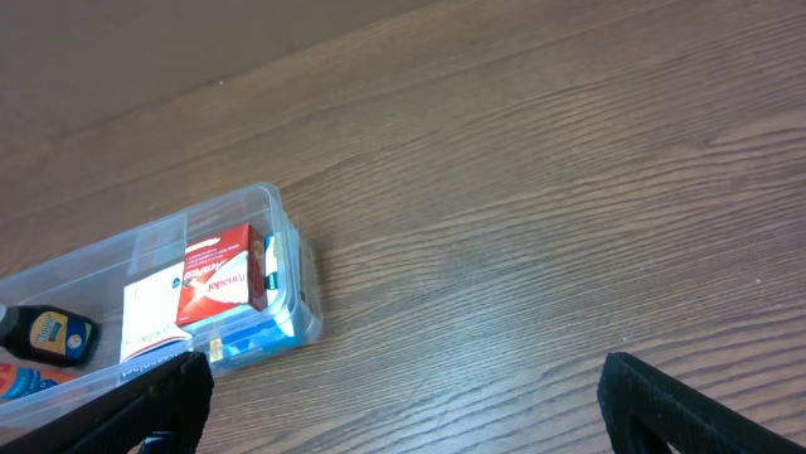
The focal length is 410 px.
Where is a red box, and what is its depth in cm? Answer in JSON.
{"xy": [224, 262], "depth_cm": 37.0}
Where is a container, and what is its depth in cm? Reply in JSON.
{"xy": [77, 283], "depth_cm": 40.7}
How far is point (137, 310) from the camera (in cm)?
40.1
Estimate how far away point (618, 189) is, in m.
0.386
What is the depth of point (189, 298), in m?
0.360
